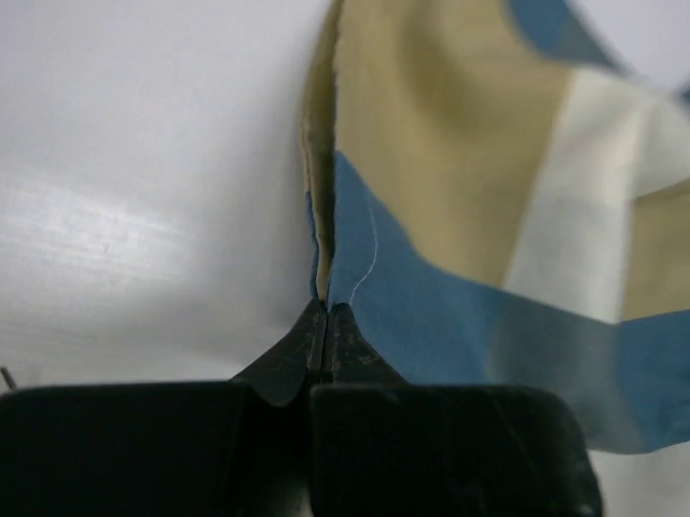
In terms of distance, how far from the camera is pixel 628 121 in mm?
261

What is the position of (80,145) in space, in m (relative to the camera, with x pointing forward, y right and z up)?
(0.186, -0.120, 0.053)

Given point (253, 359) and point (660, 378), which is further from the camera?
point (660, 378)

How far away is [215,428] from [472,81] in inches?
10.18

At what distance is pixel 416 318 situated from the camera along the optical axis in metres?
0.225

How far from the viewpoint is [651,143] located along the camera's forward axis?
27.7 cm

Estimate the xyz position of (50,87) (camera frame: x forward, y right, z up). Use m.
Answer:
(0.183, -0.131, 0.078)

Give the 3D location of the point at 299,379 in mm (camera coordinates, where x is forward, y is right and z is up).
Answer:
(81, -9, -22)

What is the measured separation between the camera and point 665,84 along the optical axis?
1.181ft

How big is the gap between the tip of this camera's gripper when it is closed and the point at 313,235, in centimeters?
7.3

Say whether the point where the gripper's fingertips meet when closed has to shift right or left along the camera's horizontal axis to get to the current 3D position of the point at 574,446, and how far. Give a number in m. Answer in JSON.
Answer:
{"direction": "right", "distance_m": 0.023}

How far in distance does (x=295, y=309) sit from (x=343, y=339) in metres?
0.117

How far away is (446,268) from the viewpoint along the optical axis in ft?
0.792

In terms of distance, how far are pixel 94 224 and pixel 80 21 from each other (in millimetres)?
93

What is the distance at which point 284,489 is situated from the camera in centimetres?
6.2

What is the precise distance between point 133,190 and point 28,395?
0.594 ft

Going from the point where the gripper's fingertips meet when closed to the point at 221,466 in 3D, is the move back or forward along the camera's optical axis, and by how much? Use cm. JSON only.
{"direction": "back", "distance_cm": 11.4}

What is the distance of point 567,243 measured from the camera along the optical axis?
10.22 inches

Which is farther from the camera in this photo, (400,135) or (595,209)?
(595,209)

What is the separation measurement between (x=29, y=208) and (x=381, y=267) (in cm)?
16.0

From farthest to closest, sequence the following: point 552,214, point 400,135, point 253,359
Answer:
1. point 552,214
2. point 400,135
3. point 253,359

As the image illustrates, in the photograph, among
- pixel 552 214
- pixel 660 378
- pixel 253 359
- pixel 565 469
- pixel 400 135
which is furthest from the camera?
pixel 660 378

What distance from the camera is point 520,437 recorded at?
32 mm

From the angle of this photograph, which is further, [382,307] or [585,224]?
[585,224]

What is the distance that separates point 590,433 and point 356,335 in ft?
0.782

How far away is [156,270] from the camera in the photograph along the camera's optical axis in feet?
0.641

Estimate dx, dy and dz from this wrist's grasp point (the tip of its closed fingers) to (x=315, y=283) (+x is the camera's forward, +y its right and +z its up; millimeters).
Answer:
(66, -11, 6)
